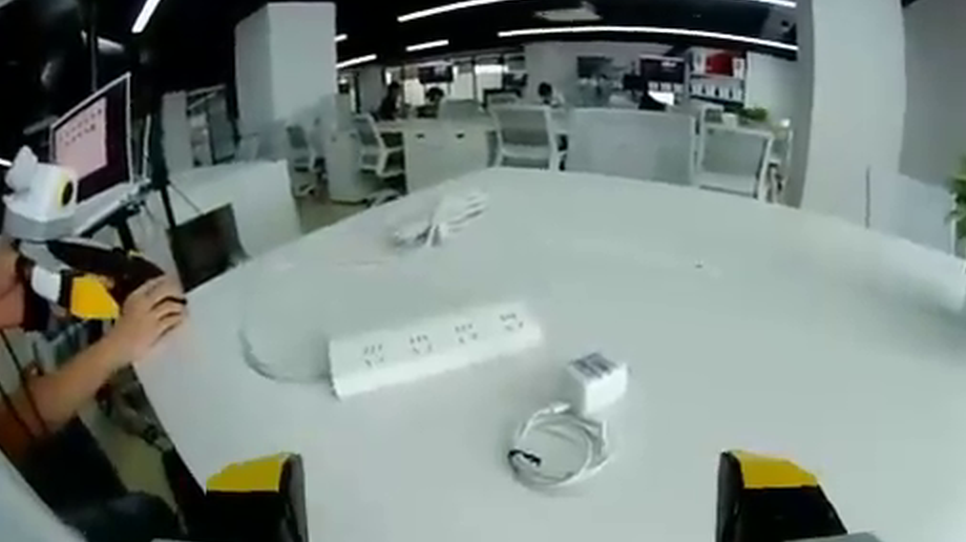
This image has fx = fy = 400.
Question: From the camera, how far is the white power strip at (434, 350) in centimeters? Round it.
Answer: ~36 cm

Question: What's the range from the camera to the white bench at (818, 386) in centimeters? Round it.
Answer: ~31 cm

Question: gripper aperture needed for the charger at (596, 382) in centimeters? Round it.
Answer: ~6 cm

Question: Compute the depth of the charger at (596, 382) in camera coordinates. Measure in centimeters. Round it.
Answer: ~30 cm

